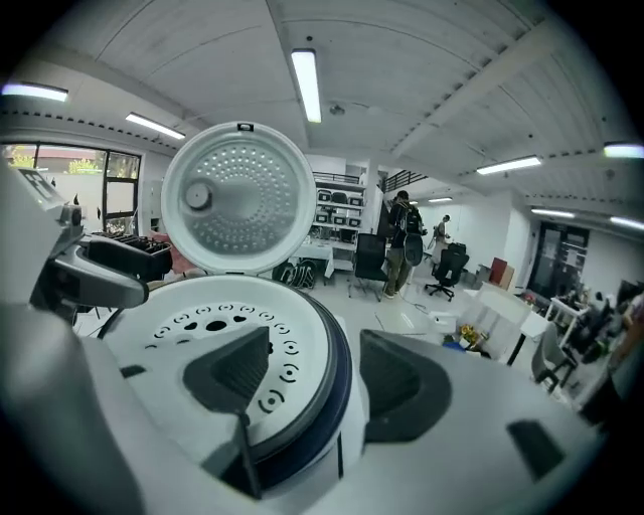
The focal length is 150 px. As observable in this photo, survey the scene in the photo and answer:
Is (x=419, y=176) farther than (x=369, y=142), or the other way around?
(x=419, y=176)

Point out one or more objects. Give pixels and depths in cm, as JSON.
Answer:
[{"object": "tray", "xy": [202, 333], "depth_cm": 13.1}]

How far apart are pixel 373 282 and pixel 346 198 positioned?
177.2 cm

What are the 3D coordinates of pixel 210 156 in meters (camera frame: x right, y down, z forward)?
(-0.171, -0.169, 0.199)

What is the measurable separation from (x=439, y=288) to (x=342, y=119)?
3.666 metres

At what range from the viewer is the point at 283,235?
0.877 feet

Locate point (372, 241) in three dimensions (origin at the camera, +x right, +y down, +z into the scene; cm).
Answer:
(97.5, -24.9, 236.9)

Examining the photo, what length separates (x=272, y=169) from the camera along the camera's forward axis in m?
0.235

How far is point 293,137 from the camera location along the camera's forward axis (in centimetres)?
270.5

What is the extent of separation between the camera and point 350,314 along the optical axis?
1.883 m

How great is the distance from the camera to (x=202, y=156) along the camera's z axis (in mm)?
194

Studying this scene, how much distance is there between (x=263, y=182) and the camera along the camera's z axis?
0.237 m

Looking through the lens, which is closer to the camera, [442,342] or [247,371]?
[247,371]

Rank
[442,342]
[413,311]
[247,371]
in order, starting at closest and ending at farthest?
[247,371] → [442,342] → [413,311]

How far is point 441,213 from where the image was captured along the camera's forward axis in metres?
4.219

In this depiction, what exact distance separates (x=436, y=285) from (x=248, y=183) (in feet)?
12.053

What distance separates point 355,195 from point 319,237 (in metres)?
1.161

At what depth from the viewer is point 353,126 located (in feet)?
7.092
